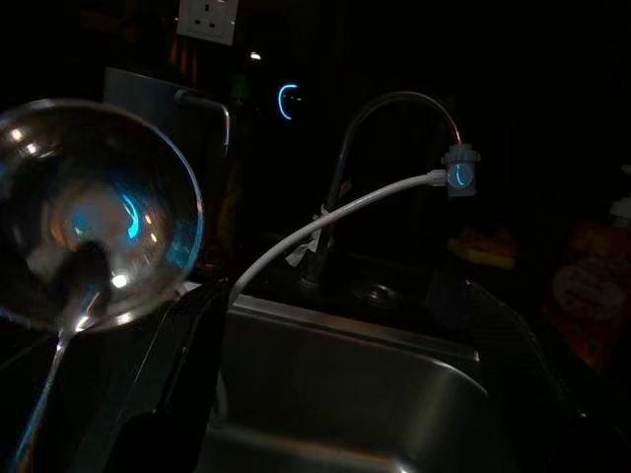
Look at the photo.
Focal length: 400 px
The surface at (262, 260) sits 433mm from the camera.
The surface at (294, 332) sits 520mm from the camera.
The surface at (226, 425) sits 534mm from the camera.
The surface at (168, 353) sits 71mm from the camera.
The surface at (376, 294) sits 591mm from the camera.
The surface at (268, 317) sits 520mm from the camera.
